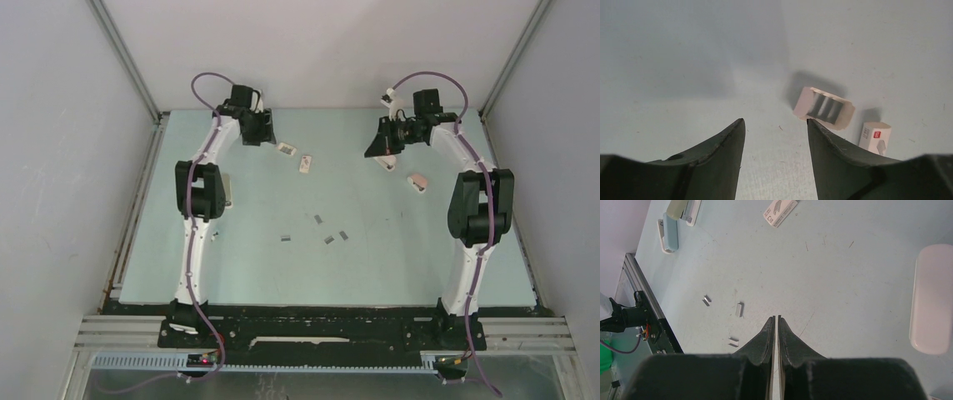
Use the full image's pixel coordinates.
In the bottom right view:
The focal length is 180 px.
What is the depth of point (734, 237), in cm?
37.2
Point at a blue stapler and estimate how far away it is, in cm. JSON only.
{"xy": [670, 231], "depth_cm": 48.3}
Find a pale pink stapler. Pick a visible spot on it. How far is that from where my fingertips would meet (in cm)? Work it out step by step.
Where the fingertips would meet: pixel (776, 320), depth ≈ 14.9 cm
Pale pink stapler: pixel (931, 300), depth ≈ 16.6 cm
Ahead = object depth − fingertip depth = 16.6 − 14.9 = 1.7 cm
Right of the fingertips ≈ 14.5 cm
Down from the fingertips ≈ -1.7 cm
Straight-line distance = √(ahead² + right² + down²) = √(1.7² + 14.5² + (-1.7)²) = 14.7 cm
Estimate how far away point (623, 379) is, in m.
0.779
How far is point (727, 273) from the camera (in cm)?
38.8
